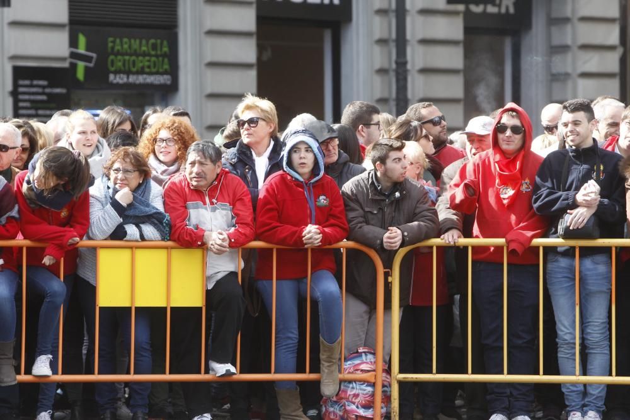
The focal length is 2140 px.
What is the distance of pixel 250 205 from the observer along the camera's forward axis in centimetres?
1338

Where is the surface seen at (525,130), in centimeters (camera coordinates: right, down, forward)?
(136, -52, 1380)

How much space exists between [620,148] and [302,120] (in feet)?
7.34

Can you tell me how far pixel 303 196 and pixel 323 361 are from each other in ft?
3.45

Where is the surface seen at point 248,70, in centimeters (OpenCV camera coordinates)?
(-89, -188, 2873)

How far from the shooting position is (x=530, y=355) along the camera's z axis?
13695 millimetres

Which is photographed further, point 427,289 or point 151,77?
point 151,77

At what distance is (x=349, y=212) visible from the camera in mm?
13648

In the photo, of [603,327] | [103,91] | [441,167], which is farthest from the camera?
[103,91]

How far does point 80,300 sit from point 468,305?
2.51 meters

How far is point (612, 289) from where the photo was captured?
13.6m

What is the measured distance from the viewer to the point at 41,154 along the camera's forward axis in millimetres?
12805

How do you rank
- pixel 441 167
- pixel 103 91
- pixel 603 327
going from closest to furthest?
pixel 603 327, pixel 441 167, pixel 103 91

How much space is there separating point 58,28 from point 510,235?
46.6ft

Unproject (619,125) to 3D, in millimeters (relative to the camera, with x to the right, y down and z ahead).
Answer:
(2264, -628, 15875)

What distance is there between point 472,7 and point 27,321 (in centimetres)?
1966

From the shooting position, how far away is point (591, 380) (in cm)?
1331

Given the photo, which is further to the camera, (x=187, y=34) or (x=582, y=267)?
(x=187, y=34)

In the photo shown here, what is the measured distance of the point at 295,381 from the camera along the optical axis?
13586 mm

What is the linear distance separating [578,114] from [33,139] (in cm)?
392

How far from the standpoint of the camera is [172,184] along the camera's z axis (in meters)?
13.5

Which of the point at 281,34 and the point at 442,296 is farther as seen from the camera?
the point at 281,34

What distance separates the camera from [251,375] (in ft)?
43.5
